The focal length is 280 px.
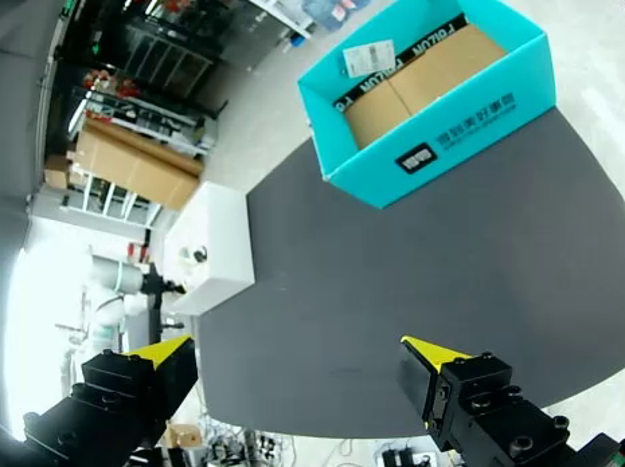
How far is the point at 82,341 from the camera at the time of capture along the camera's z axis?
1.235 m

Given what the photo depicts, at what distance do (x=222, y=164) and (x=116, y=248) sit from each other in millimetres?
3086

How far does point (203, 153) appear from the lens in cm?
347.9

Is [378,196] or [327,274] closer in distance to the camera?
[378,196]

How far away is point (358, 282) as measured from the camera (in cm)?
52.5

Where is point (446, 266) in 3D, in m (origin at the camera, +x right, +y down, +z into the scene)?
(0.211, 0.050, 0.410)

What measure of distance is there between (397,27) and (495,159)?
32.2cm

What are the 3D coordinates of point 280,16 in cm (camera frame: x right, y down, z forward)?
(-28.3, -211.8, 217.0)

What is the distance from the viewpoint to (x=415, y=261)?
0.451m

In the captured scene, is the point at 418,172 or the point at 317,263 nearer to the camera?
the point at 418,172

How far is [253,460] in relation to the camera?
5.137ft

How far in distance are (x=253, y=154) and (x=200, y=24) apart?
2.302 metres

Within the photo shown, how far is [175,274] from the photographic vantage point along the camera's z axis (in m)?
0.931

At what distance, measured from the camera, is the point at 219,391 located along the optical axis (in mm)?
777

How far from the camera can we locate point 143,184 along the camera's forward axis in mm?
3318

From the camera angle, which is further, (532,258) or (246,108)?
(246,108)

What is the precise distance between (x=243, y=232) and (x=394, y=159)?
53.5 cm

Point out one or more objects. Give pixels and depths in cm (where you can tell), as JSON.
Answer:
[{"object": "white box", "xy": [210, 240], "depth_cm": 70.8}, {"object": "teal box", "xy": [432, 101]}]
